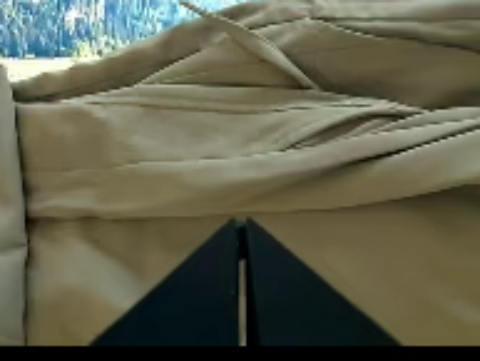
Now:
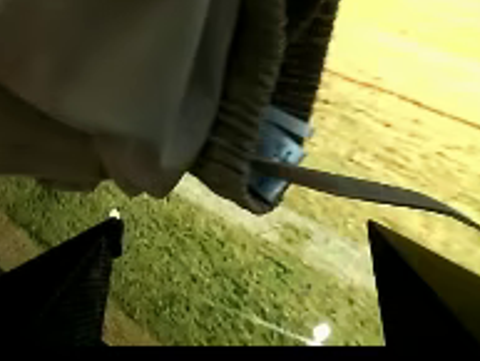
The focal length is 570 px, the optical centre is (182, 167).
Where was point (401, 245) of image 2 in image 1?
on the gripper
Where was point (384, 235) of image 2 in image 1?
on the gripper
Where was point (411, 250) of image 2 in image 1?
on the gripper
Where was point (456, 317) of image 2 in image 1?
on the gripper
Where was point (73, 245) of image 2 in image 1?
on the gripper
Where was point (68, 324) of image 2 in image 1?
on the gripper
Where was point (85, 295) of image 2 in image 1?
on the gripper
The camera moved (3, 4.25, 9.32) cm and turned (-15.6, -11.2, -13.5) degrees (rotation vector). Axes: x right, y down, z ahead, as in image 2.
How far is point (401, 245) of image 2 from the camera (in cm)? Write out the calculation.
In image 1: it moves with the camera, so can't triangulate
Estimated depth: about 14.4 cm
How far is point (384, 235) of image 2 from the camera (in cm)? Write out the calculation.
In image 1: it moves with the camera, so can't triangulate
Estimated depth: about 15.1 cm
